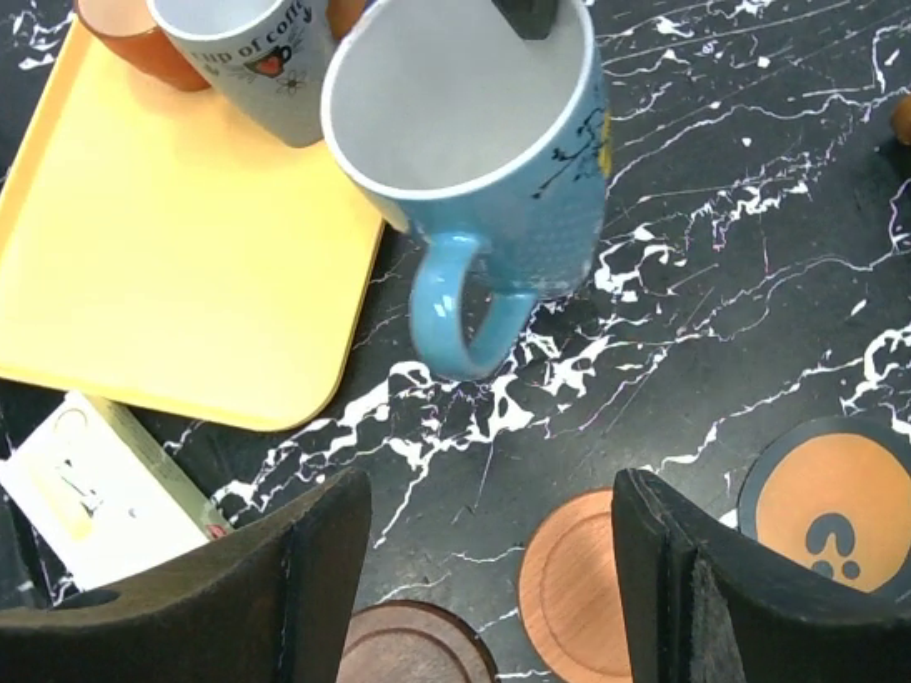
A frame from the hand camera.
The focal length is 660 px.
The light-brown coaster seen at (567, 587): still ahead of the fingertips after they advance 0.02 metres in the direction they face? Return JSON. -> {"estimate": true}
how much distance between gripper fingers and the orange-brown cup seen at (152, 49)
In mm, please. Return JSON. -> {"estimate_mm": 322}
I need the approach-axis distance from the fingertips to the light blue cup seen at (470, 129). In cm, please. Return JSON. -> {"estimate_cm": 14.2}
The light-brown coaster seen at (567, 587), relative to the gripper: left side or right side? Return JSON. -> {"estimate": "right"}
